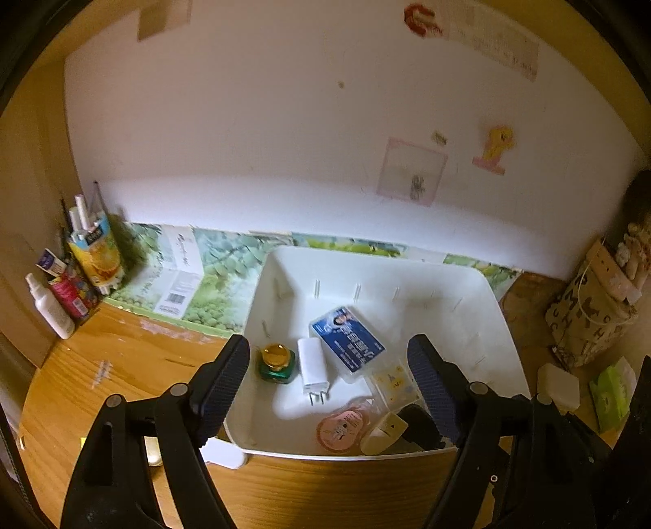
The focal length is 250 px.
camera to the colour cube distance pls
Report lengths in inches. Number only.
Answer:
Can't see any colour cube
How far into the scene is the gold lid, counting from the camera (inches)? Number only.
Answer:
9.9
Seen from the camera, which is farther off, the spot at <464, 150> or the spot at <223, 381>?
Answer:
spot at <464, 150>
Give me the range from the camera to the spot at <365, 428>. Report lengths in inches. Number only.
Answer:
8.9
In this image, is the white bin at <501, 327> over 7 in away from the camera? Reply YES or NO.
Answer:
YES
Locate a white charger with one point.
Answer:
<312, 366>
